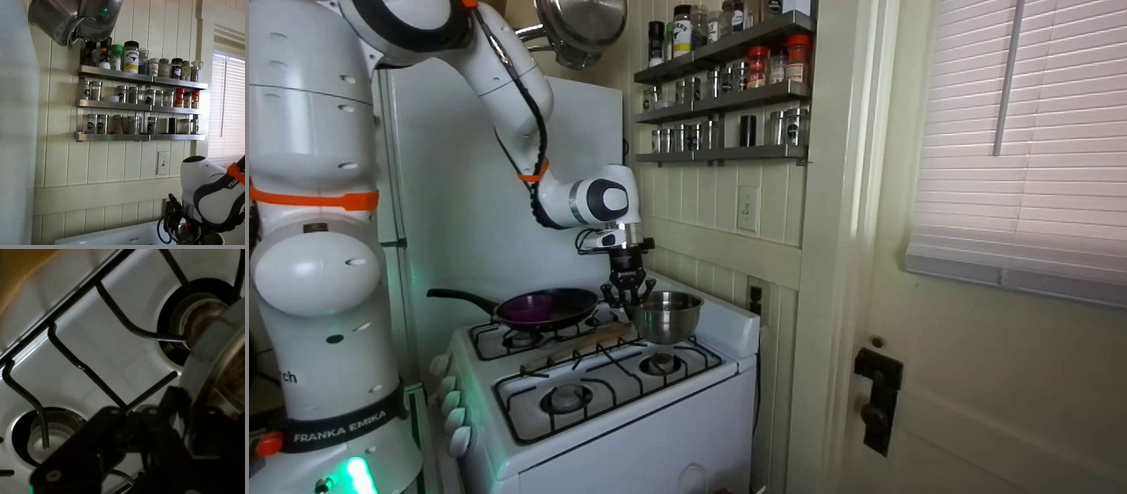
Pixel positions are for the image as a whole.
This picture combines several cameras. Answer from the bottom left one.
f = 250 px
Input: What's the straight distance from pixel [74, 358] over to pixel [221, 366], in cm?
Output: ~13.6 centimetres.
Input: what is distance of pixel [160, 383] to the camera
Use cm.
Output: ~26.7 centimetres.
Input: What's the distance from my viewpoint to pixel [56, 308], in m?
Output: ~0.230 metres.
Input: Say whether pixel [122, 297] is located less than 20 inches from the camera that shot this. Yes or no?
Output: Yes.
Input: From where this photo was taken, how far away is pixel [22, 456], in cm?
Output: ~32.6 centimetres.
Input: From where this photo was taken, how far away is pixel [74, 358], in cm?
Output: ~22.3 centimetres.
